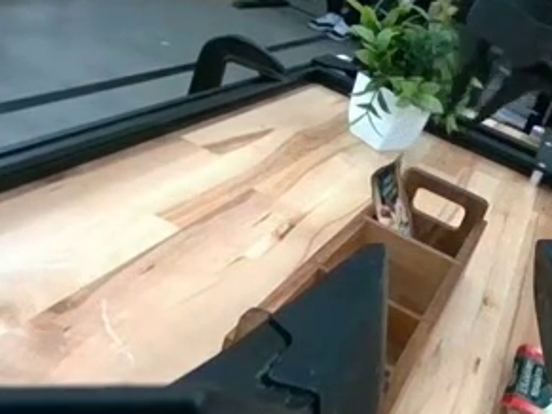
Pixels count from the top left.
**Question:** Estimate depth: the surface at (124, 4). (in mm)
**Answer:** About 3809 millimetres.

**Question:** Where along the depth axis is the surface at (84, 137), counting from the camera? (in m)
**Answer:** About 0.482 metres.

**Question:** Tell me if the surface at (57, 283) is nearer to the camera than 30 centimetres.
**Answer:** No.

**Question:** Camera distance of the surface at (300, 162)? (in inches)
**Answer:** About 22.7 inches.

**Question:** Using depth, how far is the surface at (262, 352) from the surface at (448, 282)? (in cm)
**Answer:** About 31.7 centimetres.

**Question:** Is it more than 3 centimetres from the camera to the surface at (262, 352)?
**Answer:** Yes.

